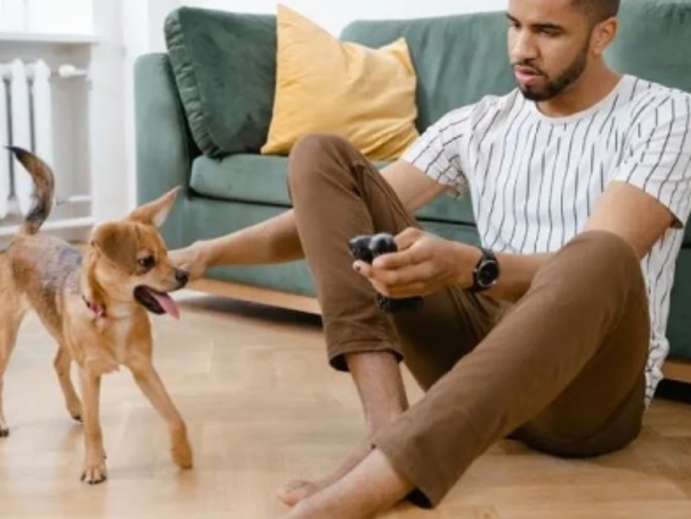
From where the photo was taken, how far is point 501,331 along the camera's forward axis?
1.43 metres

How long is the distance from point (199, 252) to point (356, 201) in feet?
0.87

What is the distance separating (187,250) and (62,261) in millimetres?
290

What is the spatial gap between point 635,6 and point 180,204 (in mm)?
1367

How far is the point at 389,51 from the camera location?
3503 mm

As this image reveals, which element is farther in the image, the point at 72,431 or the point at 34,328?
the point at 34,328

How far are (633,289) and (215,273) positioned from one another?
2.03 meters

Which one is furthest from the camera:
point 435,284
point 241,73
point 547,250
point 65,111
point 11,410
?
point 65,111

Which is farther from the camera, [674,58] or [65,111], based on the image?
[65,111]

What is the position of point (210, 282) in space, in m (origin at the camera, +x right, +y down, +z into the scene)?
(-0.41, 0.07, 3.48)

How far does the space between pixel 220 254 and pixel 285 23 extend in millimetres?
1733

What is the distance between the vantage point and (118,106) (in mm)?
4964

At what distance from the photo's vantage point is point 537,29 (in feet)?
6.10

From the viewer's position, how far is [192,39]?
336 cm

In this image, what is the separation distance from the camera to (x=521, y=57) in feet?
6.14

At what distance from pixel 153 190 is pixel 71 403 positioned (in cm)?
131

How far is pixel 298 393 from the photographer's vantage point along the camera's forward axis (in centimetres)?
250

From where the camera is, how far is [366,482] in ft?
4.43

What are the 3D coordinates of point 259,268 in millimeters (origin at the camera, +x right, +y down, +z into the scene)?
(-242, 25, 3265)

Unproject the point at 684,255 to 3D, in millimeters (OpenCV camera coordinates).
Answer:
(675, -7, 2380)

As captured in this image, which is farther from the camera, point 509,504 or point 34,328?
point 34,328

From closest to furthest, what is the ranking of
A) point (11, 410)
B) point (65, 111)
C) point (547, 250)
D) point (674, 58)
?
point (547, 250)
point (11, 410)
point (674, 58)
point (65, 111)

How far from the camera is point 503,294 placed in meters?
1.71
